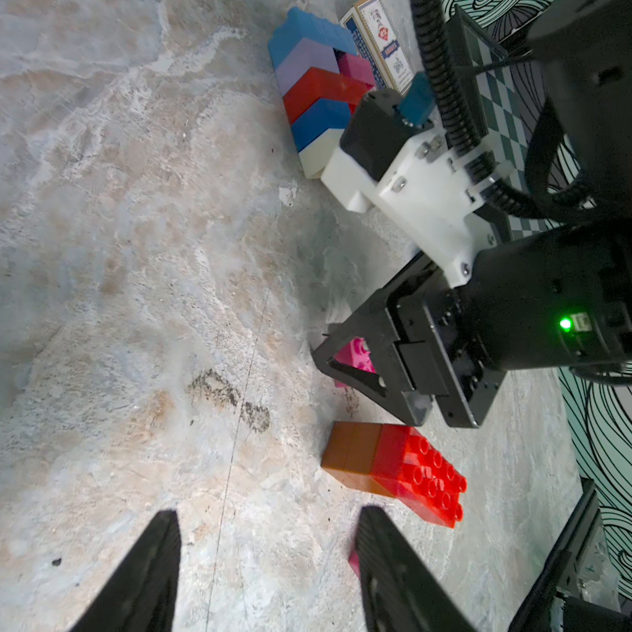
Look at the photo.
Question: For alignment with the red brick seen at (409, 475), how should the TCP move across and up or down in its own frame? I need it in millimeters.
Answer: The sideways and vertical offset from the gripper's axis to the red brick seen at (409, 475) is 78 mm to the right and 70 mm down.

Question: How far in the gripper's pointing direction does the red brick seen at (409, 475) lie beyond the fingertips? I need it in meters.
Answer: The red brick seen at (409, 475) is 0.075 m ahead.

